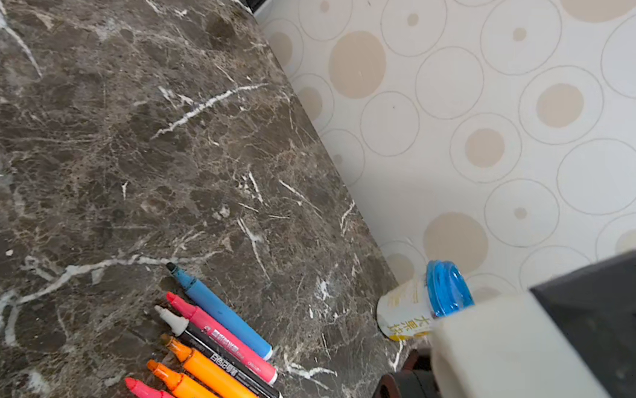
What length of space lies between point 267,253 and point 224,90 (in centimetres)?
21.3

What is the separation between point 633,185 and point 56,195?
70.3cm

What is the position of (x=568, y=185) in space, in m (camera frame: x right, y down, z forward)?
(0.372, -0.018, 0.625)

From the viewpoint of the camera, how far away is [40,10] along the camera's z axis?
346 millimetres

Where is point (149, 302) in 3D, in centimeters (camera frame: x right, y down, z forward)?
(-13.1, 7.6, 30.8)

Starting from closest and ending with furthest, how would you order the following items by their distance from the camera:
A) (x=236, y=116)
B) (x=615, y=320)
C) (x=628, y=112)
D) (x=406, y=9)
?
(x=615, y=320)
(x=236, y=116)
(x=628, y=112)
(x=406, y=9)

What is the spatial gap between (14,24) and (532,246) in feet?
2.32

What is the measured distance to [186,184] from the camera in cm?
39.5

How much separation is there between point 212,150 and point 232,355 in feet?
0.70

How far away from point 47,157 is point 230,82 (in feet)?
0.94

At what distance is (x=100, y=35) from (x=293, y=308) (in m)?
0.33

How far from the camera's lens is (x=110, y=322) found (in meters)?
0.28

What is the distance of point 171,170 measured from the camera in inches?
15.18

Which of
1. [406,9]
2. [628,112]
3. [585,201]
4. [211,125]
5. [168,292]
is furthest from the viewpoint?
[406,9]

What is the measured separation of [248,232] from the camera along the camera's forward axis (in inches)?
17.21

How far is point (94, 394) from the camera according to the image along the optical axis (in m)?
0.25

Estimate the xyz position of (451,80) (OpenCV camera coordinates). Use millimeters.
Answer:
(210, -176, 662)

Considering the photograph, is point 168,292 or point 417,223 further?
point 417,223

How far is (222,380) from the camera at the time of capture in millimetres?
313

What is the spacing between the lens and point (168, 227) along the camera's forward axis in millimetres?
352

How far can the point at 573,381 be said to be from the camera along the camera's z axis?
2.73 inches

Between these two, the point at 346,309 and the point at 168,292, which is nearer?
the point at 168,292

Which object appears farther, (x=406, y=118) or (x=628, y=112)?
(x=406, y=118)
